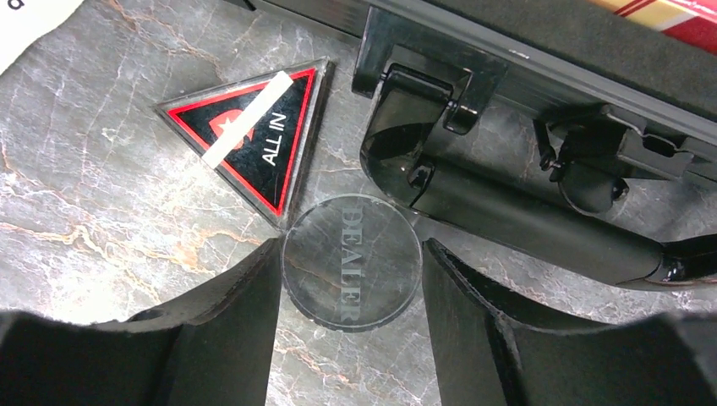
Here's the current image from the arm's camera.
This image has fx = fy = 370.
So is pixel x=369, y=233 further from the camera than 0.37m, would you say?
No

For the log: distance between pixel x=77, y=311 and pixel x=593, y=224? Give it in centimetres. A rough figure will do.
21cm

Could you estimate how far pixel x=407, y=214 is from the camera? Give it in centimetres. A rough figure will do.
15cm

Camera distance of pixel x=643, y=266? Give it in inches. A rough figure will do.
5in

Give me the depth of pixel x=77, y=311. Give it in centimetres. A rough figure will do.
16cm

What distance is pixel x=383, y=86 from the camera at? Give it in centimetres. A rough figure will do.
10cm

